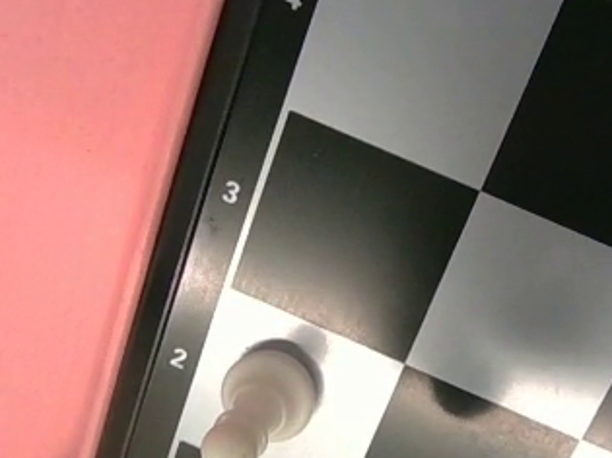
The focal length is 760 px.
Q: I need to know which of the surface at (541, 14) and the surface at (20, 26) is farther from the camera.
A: surface at (20, 26)
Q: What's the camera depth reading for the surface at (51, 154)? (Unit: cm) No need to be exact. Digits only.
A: 15
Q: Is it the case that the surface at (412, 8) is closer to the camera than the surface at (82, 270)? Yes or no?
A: yes
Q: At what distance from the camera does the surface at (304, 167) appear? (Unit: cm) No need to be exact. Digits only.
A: 12
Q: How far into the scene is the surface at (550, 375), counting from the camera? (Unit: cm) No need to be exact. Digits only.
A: 12
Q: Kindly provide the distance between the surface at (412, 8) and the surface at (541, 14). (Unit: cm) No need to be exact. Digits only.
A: 2
